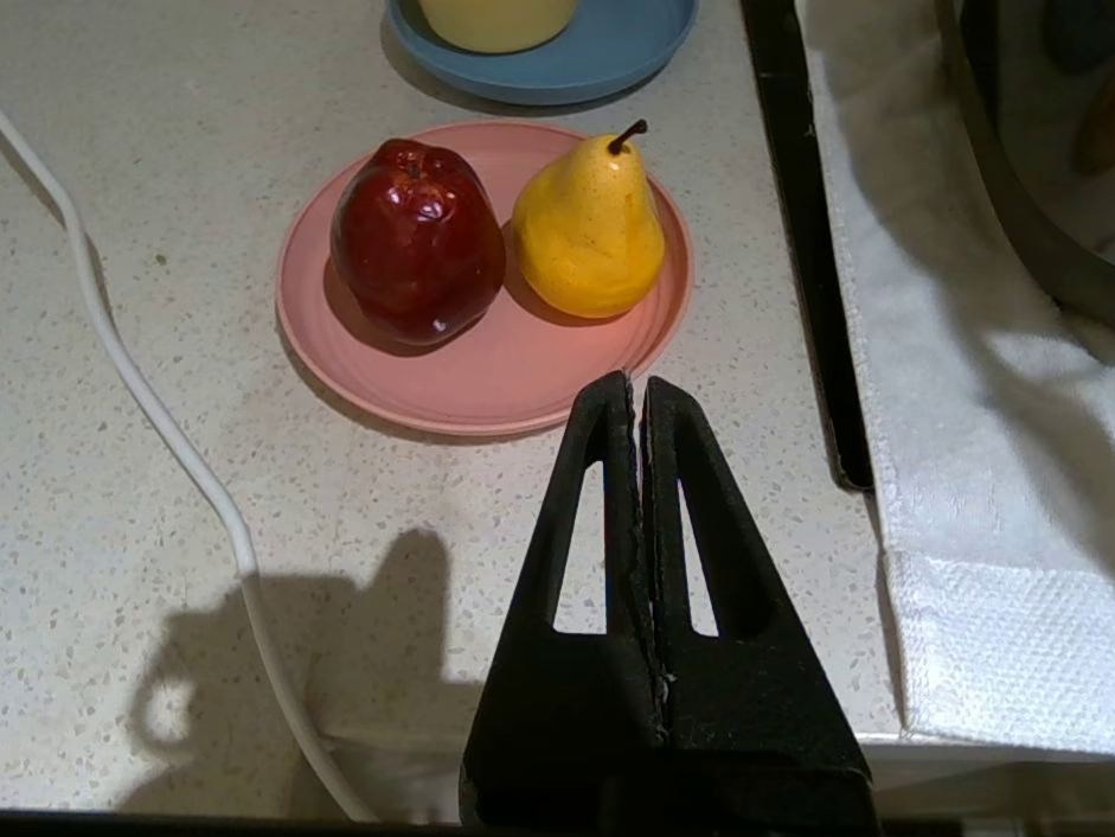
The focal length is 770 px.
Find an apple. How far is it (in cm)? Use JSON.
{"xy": [414, 242], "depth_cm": 30.5}
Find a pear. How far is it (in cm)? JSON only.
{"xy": [589, 231], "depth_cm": 32.1}
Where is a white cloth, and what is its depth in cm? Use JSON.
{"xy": [1036, 498], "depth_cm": 31.3}
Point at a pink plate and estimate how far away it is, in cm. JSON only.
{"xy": [408, 397], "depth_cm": 33.5}
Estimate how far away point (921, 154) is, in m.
0.409
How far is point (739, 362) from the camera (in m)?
0.352
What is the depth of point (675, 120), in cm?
43.5
